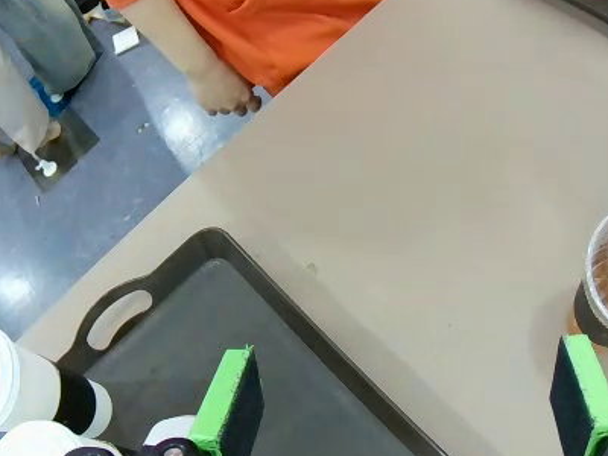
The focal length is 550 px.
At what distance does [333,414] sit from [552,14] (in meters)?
0.51

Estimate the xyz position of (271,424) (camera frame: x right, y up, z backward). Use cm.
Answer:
(-2.7, -17.8, -47.5)

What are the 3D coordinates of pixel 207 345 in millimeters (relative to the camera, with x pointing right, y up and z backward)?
(-92, -115, -522)

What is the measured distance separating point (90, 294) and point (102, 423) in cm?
15.3

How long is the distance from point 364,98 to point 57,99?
1.84 metres

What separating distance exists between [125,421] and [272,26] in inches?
20.44

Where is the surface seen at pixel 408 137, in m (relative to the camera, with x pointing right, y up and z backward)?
(0.109, 0.093, -0.563)

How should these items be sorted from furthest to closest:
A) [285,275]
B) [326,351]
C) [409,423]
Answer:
[285,275] → [326,351] → [409,423]

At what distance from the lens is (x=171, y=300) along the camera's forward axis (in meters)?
0.55

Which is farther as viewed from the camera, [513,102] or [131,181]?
[131,181]

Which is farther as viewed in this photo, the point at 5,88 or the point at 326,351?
the point at 5,88

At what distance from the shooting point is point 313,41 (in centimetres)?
72.2

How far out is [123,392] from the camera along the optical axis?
52.1 centimetres

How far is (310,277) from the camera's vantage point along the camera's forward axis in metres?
0.53

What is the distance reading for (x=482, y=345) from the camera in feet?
1.51

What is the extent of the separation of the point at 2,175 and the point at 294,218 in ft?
6.24

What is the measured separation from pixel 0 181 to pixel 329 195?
1.91m

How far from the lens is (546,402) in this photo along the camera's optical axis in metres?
0.42

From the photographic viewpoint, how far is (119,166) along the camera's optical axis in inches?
72.27

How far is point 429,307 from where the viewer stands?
0.49 metres

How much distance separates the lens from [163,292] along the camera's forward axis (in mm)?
550

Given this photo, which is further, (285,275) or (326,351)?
(285,275)

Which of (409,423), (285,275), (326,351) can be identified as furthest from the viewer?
(285,275)
